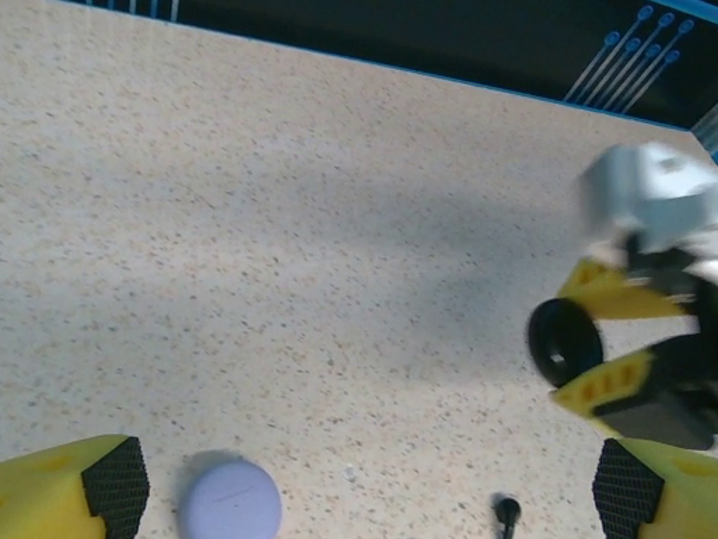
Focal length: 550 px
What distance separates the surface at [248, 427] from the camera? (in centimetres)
31.1cm
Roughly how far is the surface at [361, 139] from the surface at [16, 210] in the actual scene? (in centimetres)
28.5cm
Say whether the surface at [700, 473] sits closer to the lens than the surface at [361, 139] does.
yes
